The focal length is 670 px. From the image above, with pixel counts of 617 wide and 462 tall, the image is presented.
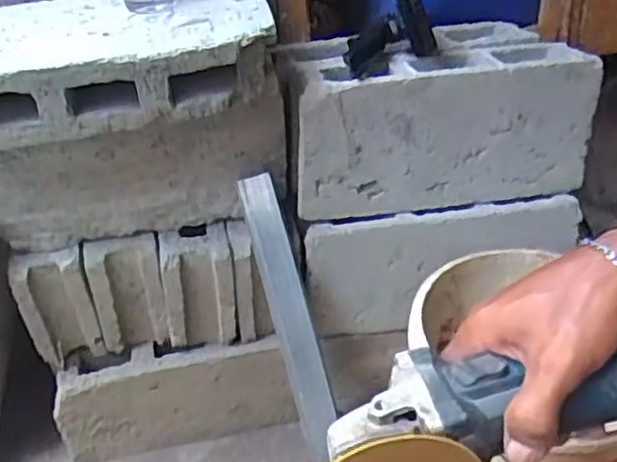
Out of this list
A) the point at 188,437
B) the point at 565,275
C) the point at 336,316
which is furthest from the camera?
the point at 188,437

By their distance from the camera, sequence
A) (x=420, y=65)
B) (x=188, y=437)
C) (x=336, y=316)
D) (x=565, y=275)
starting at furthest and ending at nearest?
(x=188, y=437) > (x=336, y=316) > (x=420, y=65) > (x=565, y=275)

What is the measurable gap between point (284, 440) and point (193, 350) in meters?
0.229

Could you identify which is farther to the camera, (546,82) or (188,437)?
(188,437)

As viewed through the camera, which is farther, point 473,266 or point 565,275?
point 473,266

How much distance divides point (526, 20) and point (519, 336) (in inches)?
33.23

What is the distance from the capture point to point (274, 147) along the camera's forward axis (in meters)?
0.941

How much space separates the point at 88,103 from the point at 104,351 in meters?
0.425

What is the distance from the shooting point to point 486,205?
3.136 feet

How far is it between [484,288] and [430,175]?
184mm

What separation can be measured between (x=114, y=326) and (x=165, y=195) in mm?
226

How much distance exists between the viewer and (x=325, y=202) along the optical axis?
90.3 cm

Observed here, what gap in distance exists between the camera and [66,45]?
0.717m

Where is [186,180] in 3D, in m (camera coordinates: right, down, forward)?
(-0.163, -0.067, 0.891)

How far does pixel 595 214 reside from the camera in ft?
5.221

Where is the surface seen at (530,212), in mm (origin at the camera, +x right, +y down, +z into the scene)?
(309, -27, 959)

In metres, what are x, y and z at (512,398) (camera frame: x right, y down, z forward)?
(0.113, 0.093, 0.387)

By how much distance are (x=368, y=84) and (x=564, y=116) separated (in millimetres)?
283

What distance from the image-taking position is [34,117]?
0.729 meters

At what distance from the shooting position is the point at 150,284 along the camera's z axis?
97.0 centimetres

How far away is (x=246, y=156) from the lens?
915 mm

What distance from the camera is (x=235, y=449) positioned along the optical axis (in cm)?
110.6
